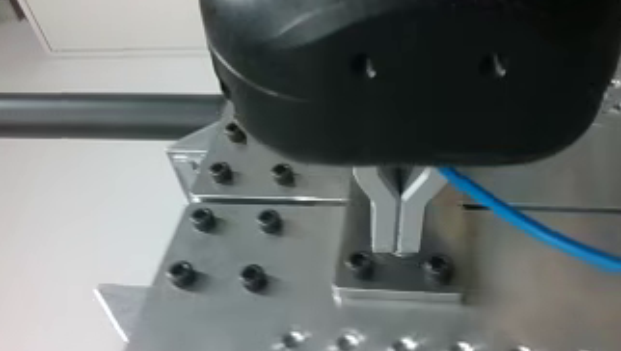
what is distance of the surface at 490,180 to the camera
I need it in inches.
10.1

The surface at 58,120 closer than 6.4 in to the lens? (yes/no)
No.

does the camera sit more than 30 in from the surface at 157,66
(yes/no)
Yes.

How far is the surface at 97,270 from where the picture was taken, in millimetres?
1148

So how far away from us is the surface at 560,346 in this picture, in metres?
0.193

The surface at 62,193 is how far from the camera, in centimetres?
133.3

